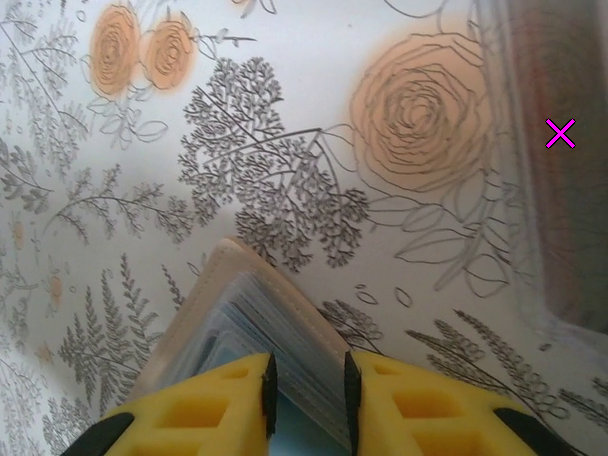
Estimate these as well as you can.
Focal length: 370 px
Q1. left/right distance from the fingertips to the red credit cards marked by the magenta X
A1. 0.051 metres to the right

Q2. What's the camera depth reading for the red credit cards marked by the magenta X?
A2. 0.076 metres

